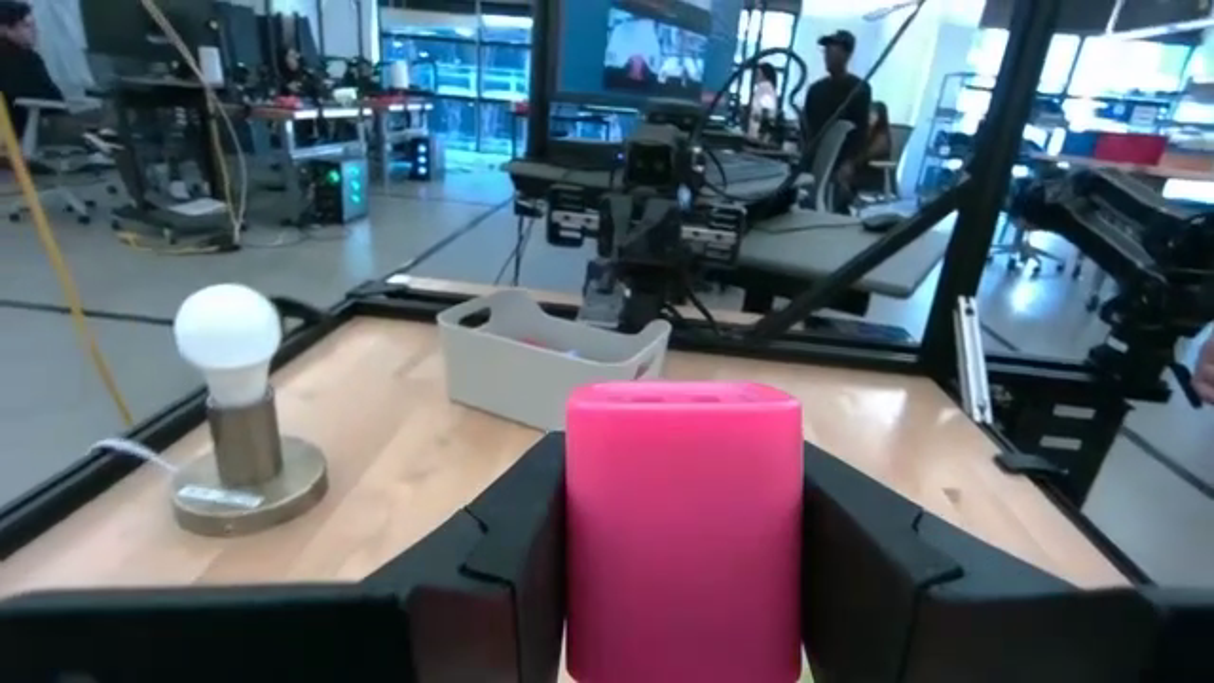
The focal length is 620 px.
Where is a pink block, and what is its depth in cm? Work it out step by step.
Pixel: (685, 465)
Endpoints: (568, 532), (799, 532)
Span in pixels = 799 − 568 = 231 px
Actual span ≈ 3.1 cm
Distance = focal length × actual span / span in pixels = 620 × 3.1 / 231 = 8.3 cm
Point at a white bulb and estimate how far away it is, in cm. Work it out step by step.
Pixel: (224, 323)
Endpoints: (228, 285), (228, 406)
Span in pixels = 406 − 285 = 121 px
Actual span ≈ 7.9 cm
Distance = focal length × actual span / span in pixels = 620 × 7.9 / 121 = 40.5 cm
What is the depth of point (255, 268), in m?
3.582
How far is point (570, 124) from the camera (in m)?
1.215
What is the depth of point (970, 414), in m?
0.667
